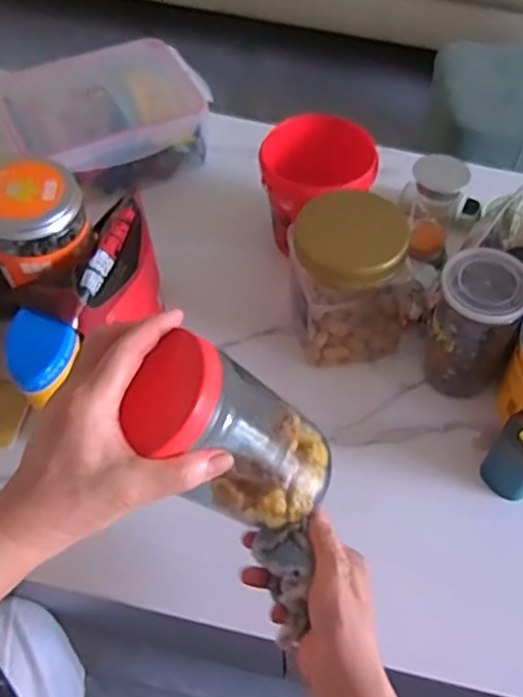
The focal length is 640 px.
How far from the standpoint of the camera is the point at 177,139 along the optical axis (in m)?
0.864

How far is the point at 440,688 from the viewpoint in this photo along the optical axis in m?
0.695

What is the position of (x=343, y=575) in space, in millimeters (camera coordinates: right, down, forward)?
(59, 163, 441)

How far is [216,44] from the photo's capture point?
6.144 feet

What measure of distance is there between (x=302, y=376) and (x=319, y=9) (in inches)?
48.54

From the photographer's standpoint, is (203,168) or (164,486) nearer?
(164,486)

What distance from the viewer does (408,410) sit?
2.233ft

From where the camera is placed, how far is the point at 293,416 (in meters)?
0.470

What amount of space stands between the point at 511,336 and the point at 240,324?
391 mm

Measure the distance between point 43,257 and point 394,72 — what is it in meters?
1.342

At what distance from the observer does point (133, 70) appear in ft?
2.942

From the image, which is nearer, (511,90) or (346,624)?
(346,624)

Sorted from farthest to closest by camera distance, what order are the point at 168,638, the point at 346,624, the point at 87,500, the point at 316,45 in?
the point at 316,45 → the point at 168,638 → the point at 346,624 → the point at 87,500

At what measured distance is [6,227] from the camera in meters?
0.652

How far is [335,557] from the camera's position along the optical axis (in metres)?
0.449

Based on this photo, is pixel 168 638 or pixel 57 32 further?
pixel 57 32

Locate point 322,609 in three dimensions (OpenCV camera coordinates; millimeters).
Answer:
(43, 183, 429)

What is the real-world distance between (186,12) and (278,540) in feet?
5.675

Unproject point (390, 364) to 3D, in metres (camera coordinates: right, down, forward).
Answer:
(0.152, 0.020, 0.738)

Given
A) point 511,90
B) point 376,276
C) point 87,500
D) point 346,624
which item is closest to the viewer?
point 87,500

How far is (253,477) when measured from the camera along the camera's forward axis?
1.527 ft

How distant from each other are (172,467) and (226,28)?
1.748m

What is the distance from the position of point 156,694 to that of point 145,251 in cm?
61.1
